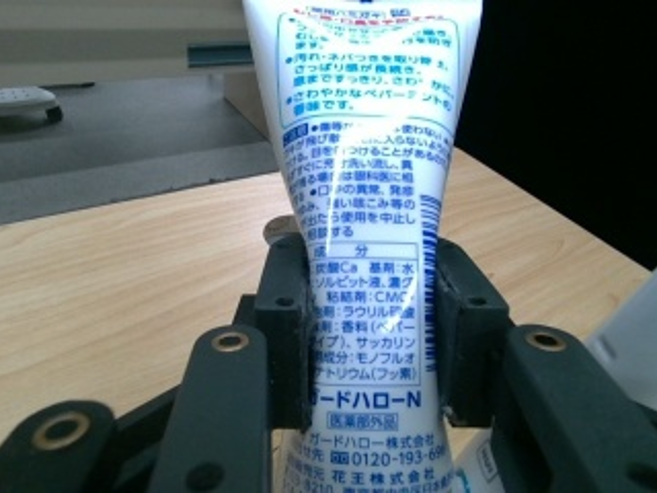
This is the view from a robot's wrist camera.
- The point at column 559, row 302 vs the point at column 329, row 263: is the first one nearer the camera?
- no
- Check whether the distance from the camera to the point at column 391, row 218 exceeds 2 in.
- yes
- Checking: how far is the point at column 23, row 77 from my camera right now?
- approximately 39 in
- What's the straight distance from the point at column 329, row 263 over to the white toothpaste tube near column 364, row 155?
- approximately 1 in
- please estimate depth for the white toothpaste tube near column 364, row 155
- approximately 4 in
